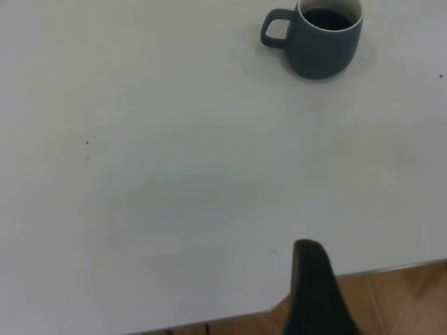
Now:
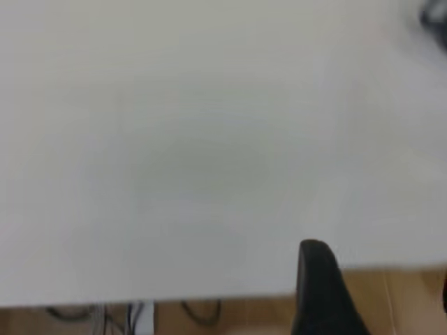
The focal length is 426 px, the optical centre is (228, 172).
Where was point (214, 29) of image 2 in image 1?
[173, 64]
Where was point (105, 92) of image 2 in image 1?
[70, 133]
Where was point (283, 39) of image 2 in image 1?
[241, 68]
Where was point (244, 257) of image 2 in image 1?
[220, 283]
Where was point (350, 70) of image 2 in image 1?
[307, 92]
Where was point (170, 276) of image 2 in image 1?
[147, 310]
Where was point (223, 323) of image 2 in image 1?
out of view
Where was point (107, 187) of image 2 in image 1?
[77, 226]
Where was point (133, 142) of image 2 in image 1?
[101, 179]
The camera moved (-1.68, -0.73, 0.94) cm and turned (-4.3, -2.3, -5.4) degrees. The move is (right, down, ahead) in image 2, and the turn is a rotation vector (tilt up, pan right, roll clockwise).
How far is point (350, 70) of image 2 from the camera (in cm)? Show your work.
In image 1: (307, 92)
Lens distortion: small
Corrected for the turn = (307, 92) rotated by (4.3, 2.3, 5.4) degrees = (335, 66)
Shift in x = 335 - 350 = -15 px
Pixels from centre = 335 - 228 = 107 px
Depth = (focal length * move right - pixels from centre * move ahead) / shift = (426 * (-1.68) - 107 * 0.94) / (-15) = (-715.68 - 100.58) / (-15) = -816.26 / (-15) = 54.4 cm
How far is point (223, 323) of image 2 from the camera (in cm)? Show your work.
In image 1: out of view, so can't triangulate
Depth by eye: about 134.4 cm
